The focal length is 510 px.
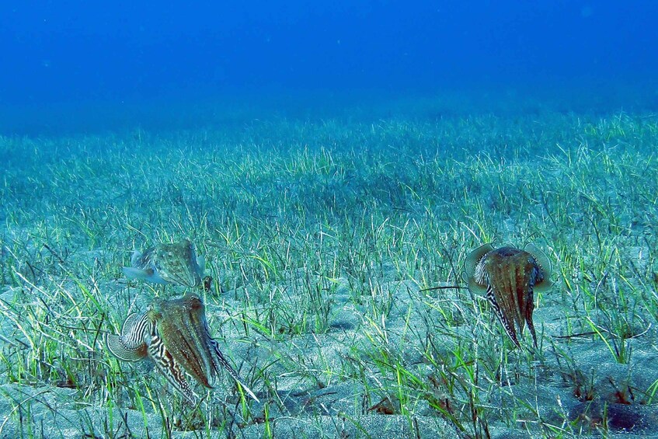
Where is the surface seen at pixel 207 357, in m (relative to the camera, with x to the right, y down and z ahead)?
(-0.48, 0.55, 2.02)

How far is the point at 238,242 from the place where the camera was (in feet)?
17.4

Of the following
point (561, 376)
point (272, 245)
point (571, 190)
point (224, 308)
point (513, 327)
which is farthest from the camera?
point (571, 190)

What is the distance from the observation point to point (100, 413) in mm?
2455

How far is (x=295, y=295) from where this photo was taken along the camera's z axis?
398cm

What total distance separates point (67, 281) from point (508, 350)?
3862 mm

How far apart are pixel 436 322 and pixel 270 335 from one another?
112 cm

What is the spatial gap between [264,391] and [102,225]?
498 cm

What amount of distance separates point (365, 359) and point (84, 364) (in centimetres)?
162

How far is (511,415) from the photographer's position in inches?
87.0

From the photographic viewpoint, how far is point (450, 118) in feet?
66.7

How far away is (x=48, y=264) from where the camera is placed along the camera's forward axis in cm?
507

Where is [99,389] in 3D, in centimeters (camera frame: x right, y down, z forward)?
(-124, 92, 274)

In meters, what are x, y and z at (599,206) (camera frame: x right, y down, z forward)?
(2.83, -0.14, 5.30)

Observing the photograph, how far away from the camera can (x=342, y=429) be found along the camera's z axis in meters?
2.17

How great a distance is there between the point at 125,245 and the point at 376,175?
4410mm

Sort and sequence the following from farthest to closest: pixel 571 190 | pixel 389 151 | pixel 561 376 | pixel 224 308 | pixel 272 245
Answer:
1. pixel 389 151
2. pixel 571 190
3. pixel 272 245
4. pixel 224 308
5. pixel 561 376

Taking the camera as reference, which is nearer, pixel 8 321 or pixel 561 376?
pixel 561 376

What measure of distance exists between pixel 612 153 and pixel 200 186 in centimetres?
755

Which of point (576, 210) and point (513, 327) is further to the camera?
point (576, 210)

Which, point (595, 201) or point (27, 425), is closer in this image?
point (27, 425)

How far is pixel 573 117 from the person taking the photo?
15.6 meters

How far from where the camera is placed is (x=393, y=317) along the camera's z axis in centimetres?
366
